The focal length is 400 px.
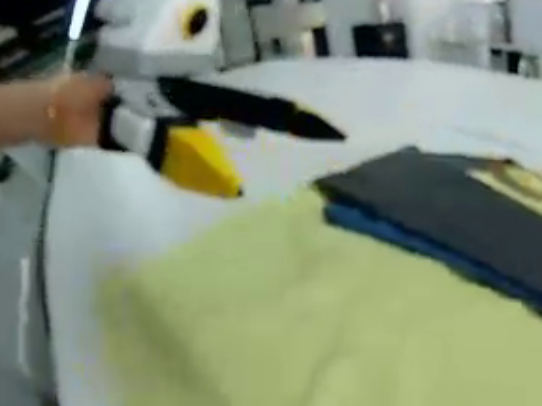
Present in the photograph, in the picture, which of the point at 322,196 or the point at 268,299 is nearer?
the point at 268,299

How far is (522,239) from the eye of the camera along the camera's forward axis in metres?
0.26

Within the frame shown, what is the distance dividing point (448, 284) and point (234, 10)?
244.85 inches

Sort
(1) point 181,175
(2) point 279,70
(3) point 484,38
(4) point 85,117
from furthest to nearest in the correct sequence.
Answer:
(3) point 484,38 > (2) point 279,70 > (4) point 85,117 > (1) point 181,175

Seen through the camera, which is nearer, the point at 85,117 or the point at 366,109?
the point at 85,117

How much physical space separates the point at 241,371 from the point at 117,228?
30.3 cm

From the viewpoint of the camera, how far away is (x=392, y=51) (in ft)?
8.20

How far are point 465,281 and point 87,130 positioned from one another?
0.961 feet

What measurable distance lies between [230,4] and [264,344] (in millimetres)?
6241

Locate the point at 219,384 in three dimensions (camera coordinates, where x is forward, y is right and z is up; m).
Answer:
(0.207, -0.032, -0.102)

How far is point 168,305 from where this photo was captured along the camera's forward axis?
0.29 m

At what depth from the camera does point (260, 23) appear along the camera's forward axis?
224.39 inches

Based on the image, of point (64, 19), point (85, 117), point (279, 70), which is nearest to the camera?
point (85, 117)

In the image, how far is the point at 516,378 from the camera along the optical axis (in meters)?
0.16

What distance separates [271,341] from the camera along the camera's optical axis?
0.23m

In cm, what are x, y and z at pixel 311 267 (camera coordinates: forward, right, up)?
(28.4, 2.9, -4.7)

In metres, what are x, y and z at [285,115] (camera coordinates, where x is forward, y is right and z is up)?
(0.291, 0.009, 0.066)

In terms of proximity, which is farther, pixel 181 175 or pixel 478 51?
pixel 478 51

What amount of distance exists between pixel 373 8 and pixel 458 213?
9.535 ft

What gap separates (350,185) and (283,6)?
567.1 centimetres

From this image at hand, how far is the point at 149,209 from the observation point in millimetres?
475

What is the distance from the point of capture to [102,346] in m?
0.27

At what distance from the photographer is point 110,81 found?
0.26 metres
